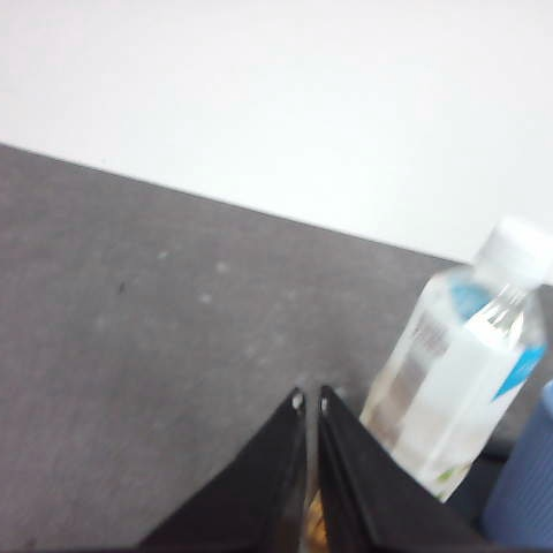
- Quick one: left or right to line the gripper up with the bottle at 469,348?
- Right.
- Moving the bottle at 469,348 toward the white cap at 517,250: up or down, as seen in the picture?
- Up.
- Please say which way the white cap at 517,250 must be moved horizontally for it to be centred in this photo.
- Left.
- If the camera-carrying gripper advances 7 cm, do the fingertips stop short of the point even with the bottle at 469,348?
- Yep.
